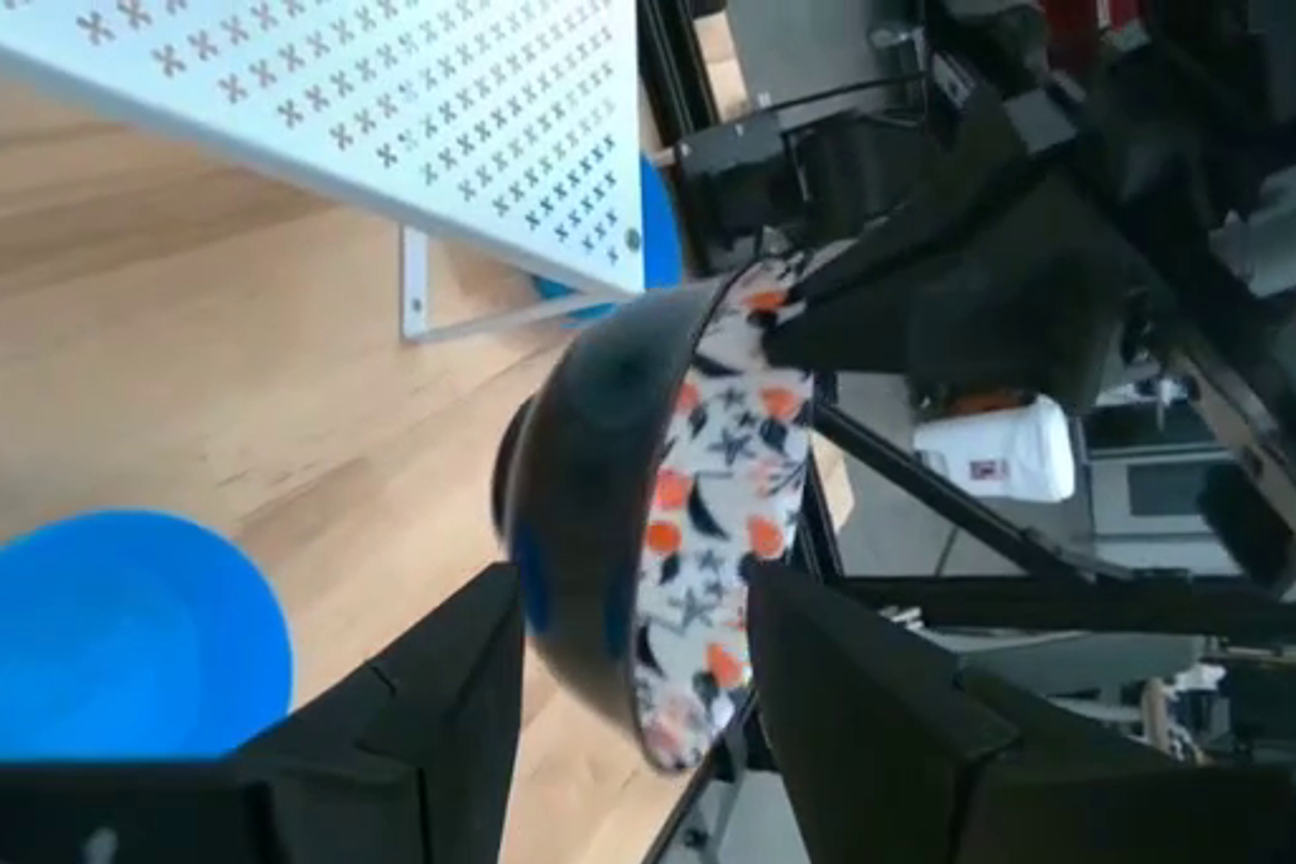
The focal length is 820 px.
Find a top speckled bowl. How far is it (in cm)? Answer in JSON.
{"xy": [653, 453], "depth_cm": 14.2}
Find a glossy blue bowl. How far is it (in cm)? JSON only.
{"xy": [102, 648], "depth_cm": 29.0}
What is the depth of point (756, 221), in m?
0.627
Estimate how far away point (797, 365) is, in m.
0.214
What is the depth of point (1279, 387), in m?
0.147
